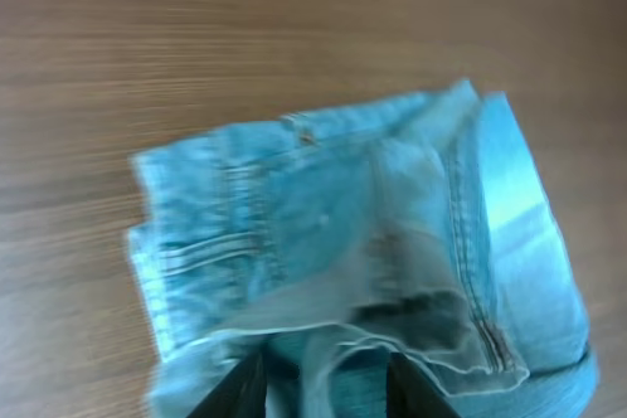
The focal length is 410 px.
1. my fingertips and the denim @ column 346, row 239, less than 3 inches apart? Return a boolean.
false
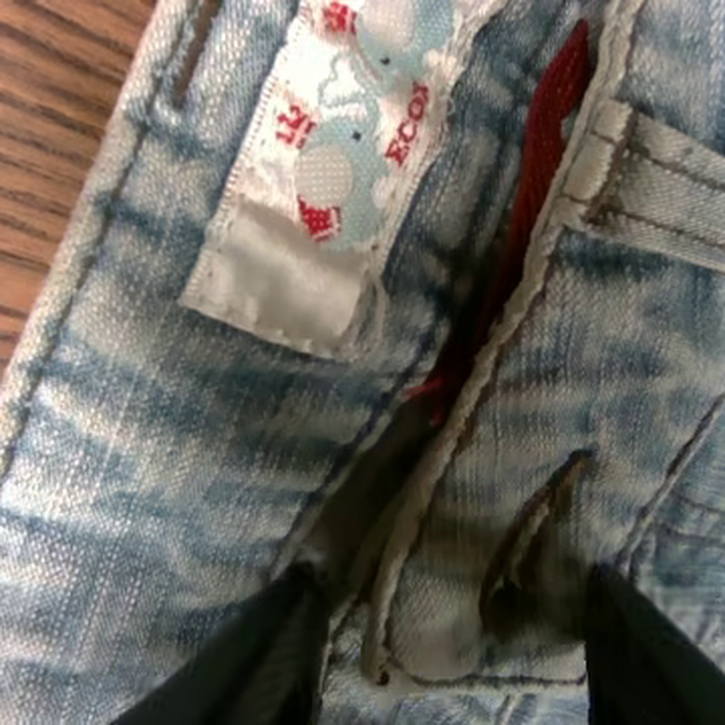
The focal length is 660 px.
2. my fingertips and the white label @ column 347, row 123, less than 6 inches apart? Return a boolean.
true
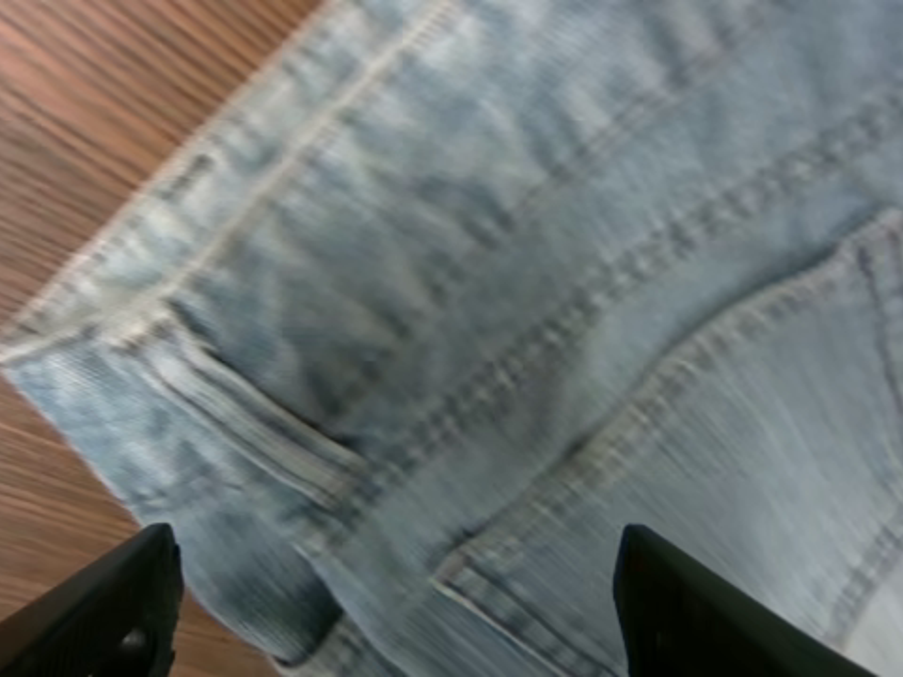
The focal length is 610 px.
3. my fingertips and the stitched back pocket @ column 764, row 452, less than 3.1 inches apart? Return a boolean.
false
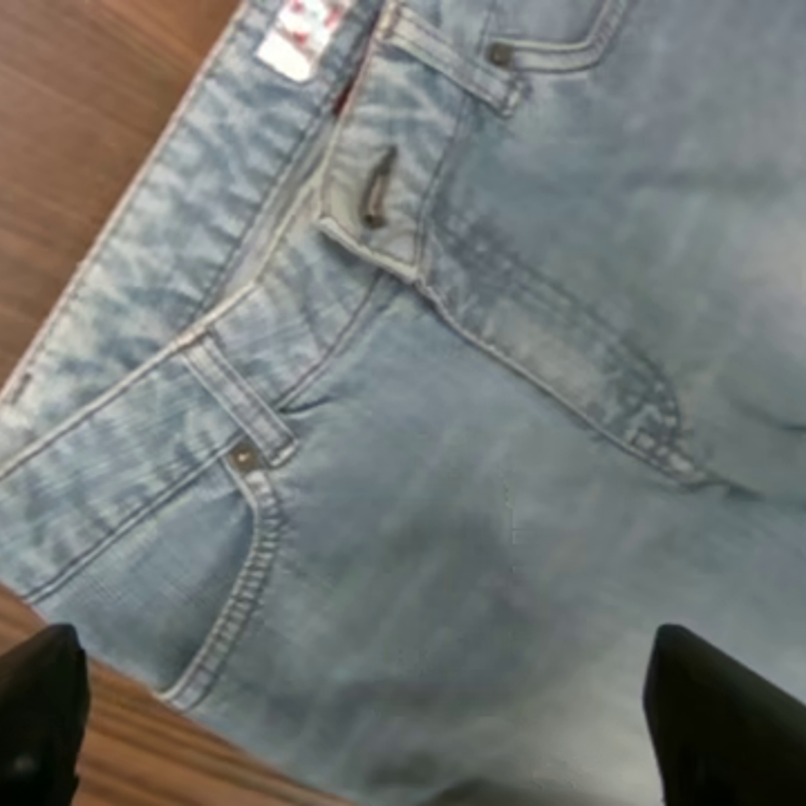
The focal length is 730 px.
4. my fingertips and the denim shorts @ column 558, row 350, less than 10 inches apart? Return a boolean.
true
